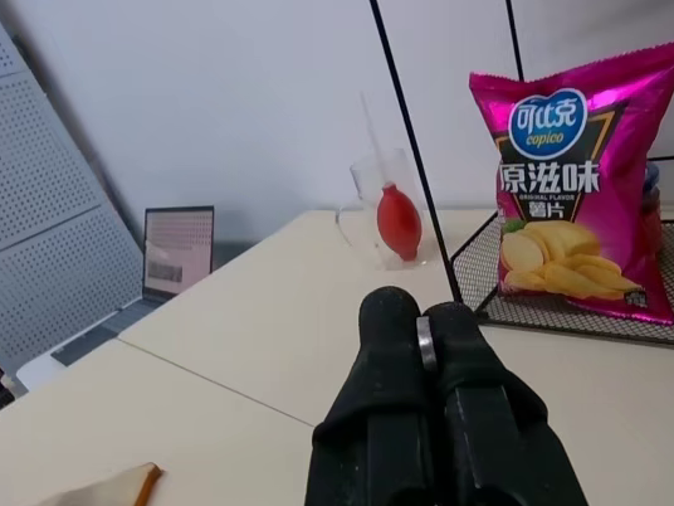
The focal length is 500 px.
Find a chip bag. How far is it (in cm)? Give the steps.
Location: (572, 132)
Edges: (567, 299), (579, 69)
Size in the image = √((579 - 567)² + (299 - 69)²) = 230 px
Real size ≈ 16.5 cm
Distance = focal length × real size / size in the image = 500 × 16.5 / 230 = 35.9 cm
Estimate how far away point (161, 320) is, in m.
0.688
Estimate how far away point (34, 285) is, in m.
1.342
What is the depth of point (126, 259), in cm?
149.6
